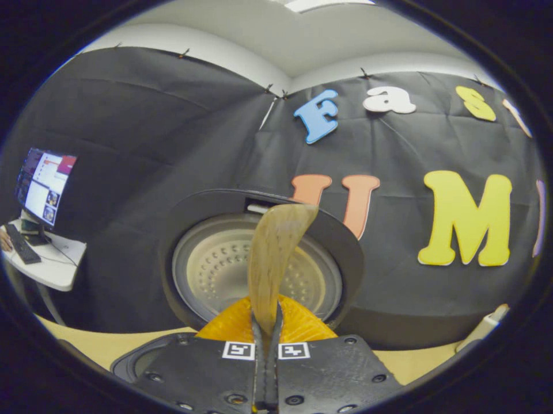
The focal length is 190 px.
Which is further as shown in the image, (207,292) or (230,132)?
(230,132)

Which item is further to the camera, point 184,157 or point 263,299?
point 184,157

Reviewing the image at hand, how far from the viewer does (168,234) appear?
150 mm

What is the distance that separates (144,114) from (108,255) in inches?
33.49

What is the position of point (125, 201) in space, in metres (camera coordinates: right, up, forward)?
(-0.700, 0.051, 0.677)

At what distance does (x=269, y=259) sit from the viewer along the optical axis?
0.09 meters

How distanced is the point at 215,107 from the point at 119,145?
0.56 m

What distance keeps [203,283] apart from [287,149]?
881mm

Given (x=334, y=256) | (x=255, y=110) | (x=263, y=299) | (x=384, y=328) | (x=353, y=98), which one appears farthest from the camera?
(x=255, y=110)

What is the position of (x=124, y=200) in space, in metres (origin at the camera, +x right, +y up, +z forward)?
(-0.704, 0.055, 0.676)

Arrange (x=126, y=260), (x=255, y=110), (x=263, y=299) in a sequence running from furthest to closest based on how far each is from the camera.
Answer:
(x=255, y=110) → (x=126, y=260) → (x=263, y=299)

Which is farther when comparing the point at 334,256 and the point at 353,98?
the point at 353,98

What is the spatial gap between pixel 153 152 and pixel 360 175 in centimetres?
90.5

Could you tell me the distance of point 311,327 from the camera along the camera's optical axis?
0.09 metres

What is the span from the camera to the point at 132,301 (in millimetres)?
623

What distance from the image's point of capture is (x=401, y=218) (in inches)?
18.88

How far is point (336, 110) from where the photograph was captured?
83.2cm

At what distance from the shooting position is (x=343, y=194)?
645 mm

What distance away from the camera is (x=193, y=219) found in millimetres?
147

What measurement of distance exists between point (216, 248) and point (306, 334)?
4.44 inches

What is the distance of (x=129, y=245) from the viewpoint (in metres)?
0.66

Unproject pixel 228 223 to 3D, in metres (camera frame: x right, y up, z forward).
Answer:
(-0.038, -0.015, 0.150)

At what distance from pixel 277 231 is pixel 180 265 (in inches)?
4.77
